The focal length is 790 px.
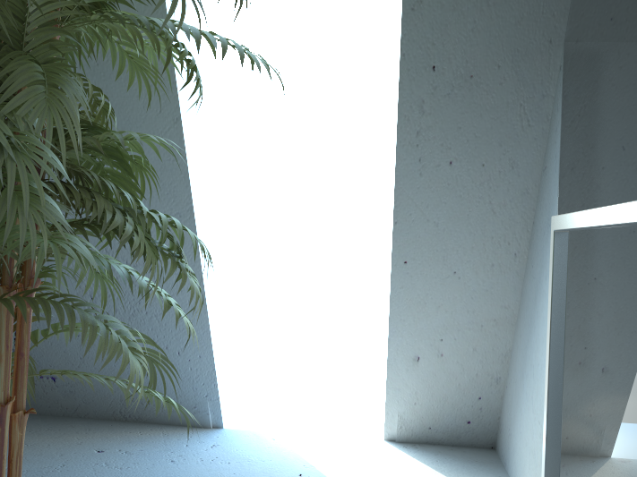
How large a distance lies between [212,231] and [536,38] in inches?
52.8

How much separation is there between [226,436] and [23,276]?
6.11ft

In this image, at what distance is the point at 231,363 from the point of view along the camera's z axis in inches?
135

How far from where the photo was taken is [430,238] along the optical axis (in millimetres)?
2633

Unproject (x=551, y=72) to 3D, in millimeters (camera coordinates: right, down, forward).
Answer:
(649, -463, 2260)

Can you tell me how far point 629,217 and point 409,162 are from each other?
1.39 m

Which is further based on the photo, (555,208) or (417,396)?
(417,396)

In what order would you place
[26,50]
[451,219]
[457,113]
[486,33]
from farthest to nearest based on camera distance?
[451,219]
[457,113]
[486,33]
[26,50]

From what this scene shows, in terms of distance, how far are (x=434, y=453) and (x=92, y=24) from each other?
6.94ft

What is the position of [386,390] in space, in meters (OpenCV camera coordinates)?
(0.26, 0.59, 3.07)

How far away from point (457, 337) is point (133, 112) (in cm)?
138

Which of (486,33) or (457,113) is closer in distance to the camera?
(486,33)

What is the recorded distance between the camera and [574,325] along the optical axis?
1948mm

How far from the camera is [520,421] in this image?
2636 mm

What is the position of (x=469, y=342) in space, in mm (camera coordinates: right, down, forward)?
(538, 373, 2886)

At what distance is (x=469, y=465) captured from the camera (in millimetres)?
2934

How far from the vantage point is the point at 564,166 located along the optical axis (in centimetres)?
213

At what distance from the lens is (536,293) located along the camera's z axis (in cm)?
246

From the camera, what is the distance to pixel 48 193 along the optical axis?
151 cm

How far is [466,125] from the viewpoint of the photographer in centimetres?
238

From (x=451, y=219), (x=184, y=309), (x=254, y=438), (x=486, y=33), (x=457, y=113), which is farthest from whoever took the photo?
(x=254, y=438)

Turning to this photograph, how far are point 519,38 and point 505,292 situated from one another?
2.97 ft

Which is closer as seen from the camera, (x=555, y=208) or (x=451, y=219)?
(x=555, y=208)
